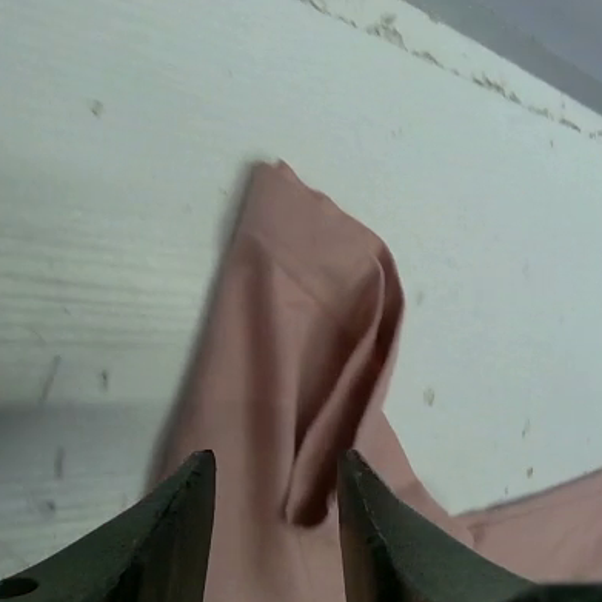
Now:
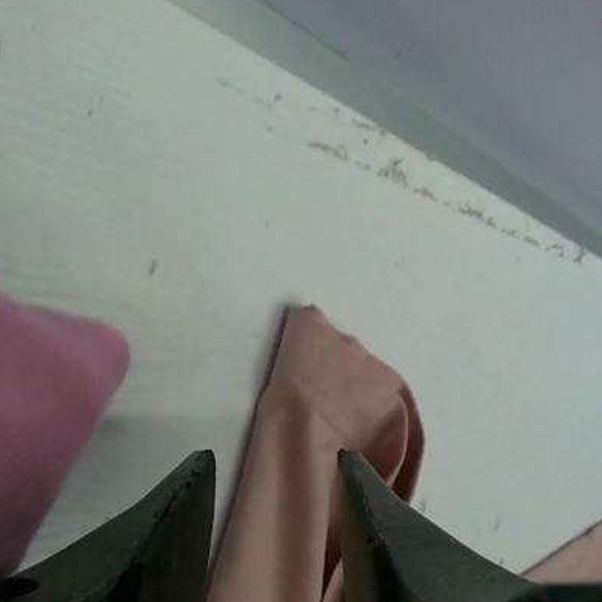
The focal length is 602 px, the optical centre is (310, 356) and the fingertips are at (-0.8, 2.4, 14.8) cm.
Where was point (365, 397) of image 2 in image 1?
[337, 257]
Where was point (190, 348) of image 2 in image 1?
[142, 198]
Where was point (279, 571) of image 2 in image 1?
[248, 432]
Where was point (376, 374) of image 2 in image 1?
[350, 234]
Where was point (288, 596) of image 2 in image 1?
[258, 456]
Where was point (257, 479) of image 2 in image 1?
[221, 334]
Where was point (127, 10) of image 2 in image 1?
out of view
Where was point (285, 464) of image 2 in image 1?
[250, 320]
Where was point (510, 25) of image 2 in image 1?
out of view
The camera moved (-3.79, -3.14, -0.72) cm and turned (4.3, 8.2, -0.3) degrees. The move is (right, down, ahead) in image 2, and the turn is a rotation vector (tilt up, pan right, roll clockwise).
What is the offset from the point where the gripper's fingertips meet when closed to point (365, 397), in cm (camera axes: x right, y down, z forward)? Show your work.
Match in image 1: (337, 257)
Lens distortion: small
With the camera's turn undone = (337, 257) rotated by (-4.3, -8.2, 0.3) degrees = (251, 303)
Parallax in x = 251 - 365 = -114 px
Pixels from centre = 251 - 310 = -59 px
Depth = (focal length * move right - pixels from centre * move ahead) / parallax = (602 * (-3.79) - (-59) * (-0.72)) / (-114) = (-2281.58 - 42.48) / (-114) = -2324.06 / (-114) = 20.4 cm
Right of the camera = (x - centre x) * depth / focal length = (365 - 310) * 20.4 / 602 = 1.9 cm
Down from the camera = (y - centre y) * depth / focal length = (397 - 356) * 20.4 / 602 = 1.4 cm
From the fingertips = (right, down, depth) - fingertips = (1.9, 1.4, 20.4) - (-0.8, 2.4, 14.8) = (2.7, -1.0, 5.6) cm
Between the fingers? no
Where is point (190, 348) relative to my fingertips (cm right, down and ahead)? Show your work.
Match in image 1: (142, 198)
Lens distortion: small
With the camera's turn undone = (142, 198) rotated by (-4.3, -8.2, 0.3) degrees = (49, 238)
Parallax in x = 49 - 190 = -141 px
Pixels from centre = 49 - 310 = -261 px
Depth = (focal length * move right - pixels from centre * move ahead) / parallax = (602 * (-3.79) - (-261) * (-0.72)) / (-141) = (-2281.58 - 187.92) / (-141) = -2469.5 / (-141) = 17.5 cm
Right of the camera = (x - centre x) * depth / focal length = (190 - 310) * 17.5 / 602 = -3.5 cm
Down from the camera = (y - centre y) * depth / focal length = (348 - 356) * 17.5 / 602 = -0.2 cm
From the fingertips = (right, down, depth) - fingertips = (-3.5, -0.2, 17.5) - (-0.8, 2.4, 14.8) = (-2.7, -2.6, 2.7) cm
Between the fingers? no
